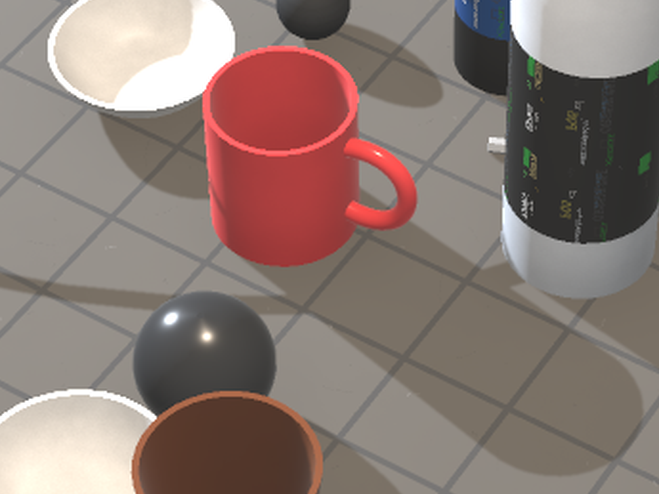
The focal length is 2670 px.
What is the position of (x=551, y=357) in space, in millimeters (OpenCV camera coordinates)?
(106, 53, 1275)

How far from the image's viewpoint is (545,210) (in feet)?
4.138

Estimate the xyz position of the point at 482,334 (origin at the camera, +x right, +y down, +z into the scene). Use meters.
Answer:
(0.074, 0.042, 1.285)

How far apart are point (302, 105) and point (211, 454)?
24.8cm

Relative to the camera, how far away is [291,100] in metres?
1.332

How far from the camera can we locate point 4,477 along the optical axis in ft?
3.998

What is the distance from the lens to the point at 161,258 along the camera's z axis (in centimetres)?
132.2

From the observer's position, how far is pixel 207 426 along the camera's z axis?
3.728ft

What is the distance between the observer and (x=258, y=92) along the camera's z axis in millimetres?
1325

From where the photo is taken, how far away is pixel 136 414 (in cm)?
122.2

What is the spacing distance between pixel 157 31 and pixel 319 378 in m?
0.250

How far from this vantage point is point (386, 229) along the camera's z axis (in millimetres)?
1304

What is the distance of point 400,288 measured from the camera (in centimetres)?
130.6

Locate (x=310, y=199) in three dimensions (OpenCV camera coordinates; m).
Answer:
(-0.009, -0.023, 1.285)
